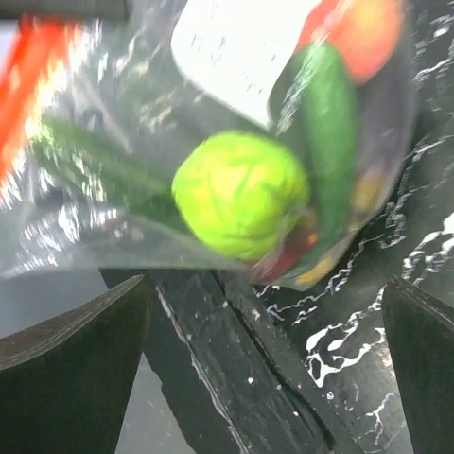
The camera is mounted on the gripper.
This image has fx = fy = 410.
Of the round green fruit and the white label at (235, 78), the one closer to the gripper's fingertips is the round green fruit.
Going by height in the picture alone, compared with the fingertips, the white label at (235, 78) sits higher.
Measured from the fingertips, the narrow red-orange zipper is 5 in away.
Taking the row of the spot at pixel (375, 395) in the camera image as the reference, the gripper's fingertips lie above it.
